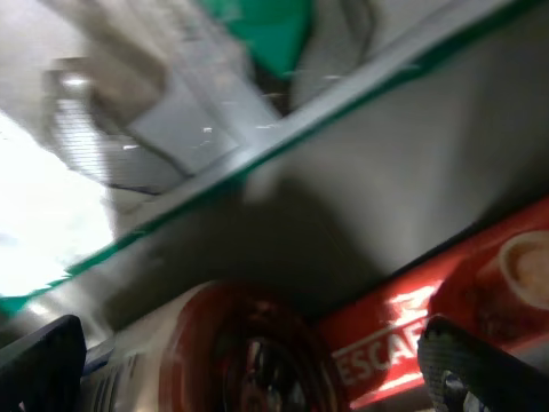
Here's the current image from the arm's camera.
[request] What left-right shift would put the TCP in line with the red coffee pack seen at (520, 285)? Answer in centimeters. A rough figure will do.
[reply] Right by 6 cm
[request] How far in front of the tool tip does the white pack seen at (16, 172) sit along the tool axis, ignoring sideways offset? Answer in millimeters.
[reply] ~13 mm
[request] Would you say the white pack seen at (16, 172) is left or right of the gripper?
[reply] Left
